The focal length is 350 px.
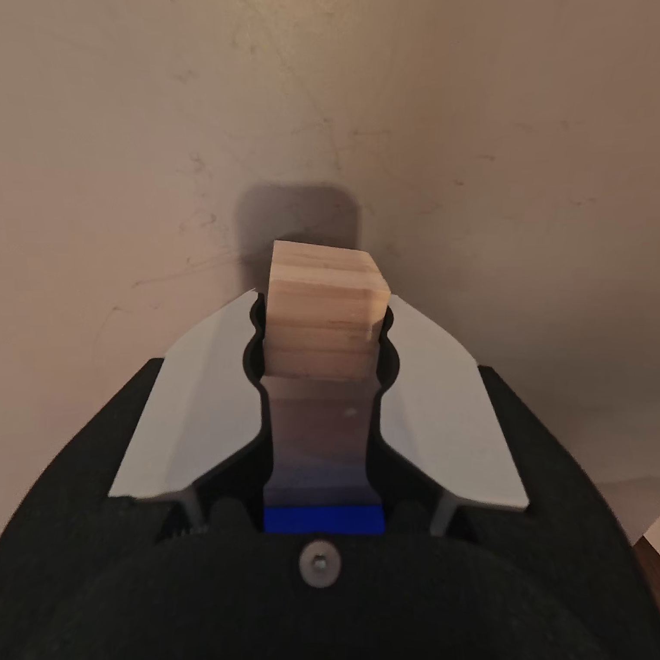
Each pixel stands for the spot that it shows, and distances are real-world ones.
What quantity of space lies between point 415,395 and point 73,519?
6.9 cm

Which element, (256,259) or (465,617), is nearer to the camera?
(465,617)

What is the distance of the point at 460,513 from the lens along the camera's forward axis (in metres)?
0.062

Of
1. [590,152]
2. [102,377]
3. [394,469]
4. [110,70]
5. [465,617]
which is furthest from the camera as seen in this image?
[102,377]

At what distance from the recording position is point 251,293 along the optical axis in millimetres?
121

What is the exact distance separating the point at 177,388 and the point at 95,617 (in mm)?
45

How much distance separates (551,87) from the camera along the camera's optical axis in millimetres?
119

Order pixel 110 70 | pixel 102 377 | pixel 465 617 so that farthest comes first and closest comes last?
pixel 102 377 → pixel 110 70 → pixel 465 617

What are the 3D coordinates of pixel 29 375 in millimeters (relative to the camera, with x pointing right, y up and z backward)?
(-137, -21, -158)

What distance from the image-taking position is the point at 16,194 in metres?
0.120

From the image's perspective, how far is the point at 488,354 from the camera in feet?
0.583

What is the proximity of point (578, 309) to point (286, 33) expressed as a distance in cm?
16.8

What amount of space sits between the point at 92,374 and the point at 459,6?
200 mm

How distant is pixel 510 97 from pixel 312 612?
15.3 cm

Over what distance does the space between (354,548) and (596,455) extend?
25.0cm

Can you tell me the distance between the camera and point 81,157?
116 mm

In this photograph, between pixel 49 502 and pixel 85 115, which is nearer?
pixel 49 502

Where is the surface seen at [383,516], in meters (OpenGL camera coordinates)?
(0.034, -0.120, -0.226)

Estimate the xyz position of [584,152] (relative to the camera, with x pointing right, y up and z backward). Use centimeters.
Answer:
(9.6, 6.7, -13.2)

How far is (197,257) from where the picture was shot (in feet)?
0.452

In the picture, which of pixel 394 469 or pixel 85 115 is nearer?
pixel 394 469

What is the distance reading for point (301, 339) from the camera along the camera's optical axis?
117 mm

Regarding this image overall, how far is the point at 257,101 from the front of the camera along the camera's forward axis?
11.3cm
